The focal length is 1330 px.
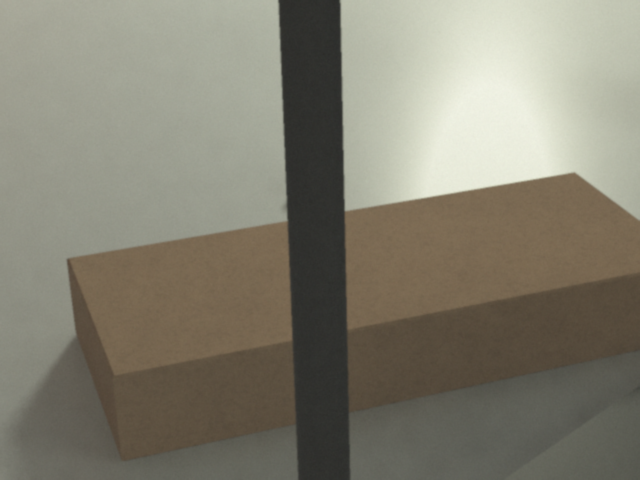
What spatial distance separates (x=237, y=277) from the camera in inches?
18.29

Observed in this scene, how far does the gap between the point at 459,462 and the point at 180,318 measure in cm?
10.3

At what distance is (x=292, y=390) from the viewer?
0.432 m

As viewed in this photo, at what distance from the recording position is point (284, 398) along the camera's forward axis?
0.432 meters

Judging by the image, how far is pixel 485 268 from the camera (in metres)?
0.466

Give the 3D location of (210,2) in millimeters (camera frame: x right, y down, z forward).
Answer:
(-74, -160, 893)

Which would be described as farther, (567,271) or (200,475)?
(567,271)

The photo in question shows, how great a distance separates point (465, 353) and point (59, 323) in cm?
15.8

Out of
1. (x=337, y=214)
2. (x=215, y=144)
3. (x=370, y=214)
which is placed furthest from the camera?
(x=215, y=144)

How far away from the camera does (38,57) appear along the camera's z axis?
79.6 cm

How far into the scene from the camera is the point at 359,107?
70.5 cm

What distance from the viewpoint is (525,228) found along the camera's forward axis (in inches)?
19.44

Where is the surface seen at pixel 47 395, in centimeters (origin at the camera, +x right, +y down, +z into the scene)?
(-9.4, 5.4, 45.9)

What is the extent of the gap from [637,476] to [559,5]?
0.530 m

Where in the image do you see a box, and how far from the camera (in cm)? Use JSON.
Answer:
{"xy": [410, 309], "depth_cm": 44.1}

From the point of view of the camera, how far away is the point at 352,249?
1.581 ft

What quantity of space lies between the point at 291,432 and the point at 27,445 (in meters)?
0.086

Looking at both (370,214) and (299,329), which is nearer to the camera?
(299,329)
